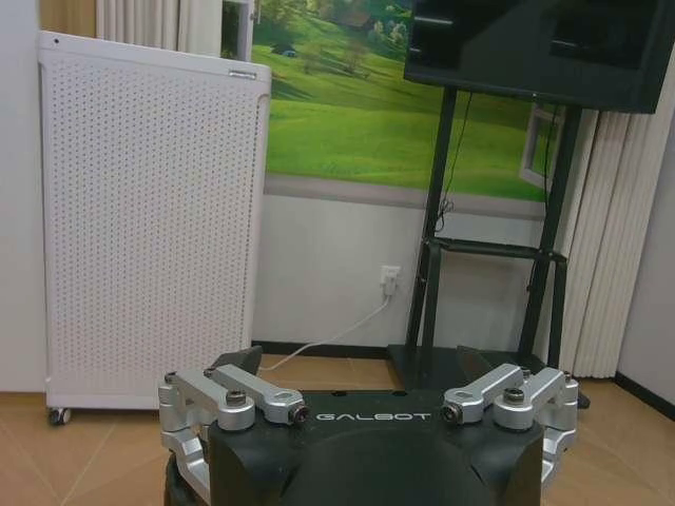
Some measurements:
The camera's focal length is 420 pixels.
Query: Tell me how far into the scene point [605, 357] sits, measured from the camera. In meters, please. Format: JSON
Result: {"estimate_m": 1.83}
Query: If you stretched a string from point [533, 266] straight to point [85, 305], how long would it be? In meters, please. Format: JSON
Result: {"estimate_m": 1.64}
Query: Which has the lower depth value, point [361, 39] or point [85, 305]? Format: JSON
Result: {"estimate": "point [85, 305]"}
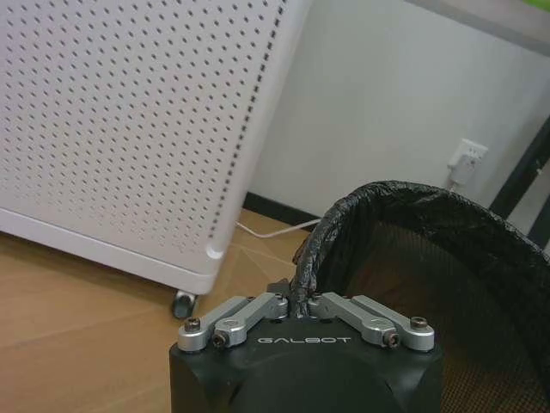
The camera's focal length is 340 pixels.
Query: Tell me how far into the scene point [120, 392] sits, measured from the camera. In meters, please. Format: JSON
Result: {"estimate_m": 0.44}
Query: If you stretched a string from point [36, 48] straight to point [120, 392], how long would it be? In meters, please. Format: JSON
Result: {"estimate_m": 0.46}
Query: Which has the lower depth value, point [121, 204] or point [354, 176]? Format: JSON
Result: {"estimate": "point [121, 204]"}
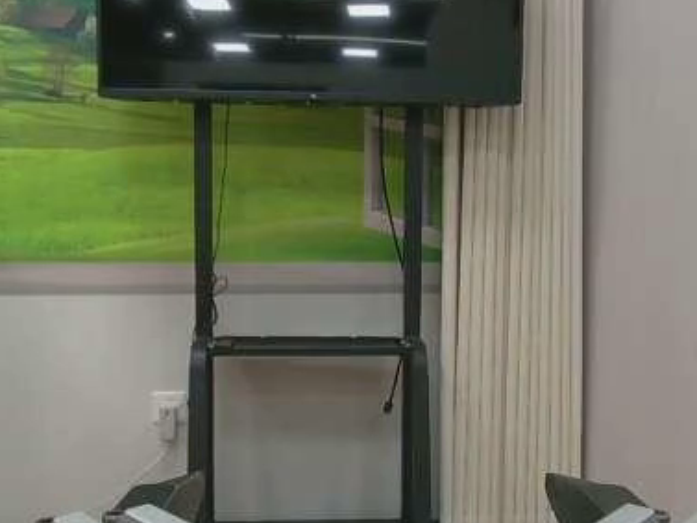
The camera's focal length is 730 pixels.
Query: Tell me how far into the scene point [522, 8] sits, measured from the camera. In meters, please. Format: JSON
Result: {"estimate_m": 1.66}
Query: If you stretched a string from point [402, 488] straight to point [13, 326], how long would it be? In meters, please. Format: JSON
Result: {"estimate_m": 1.07}
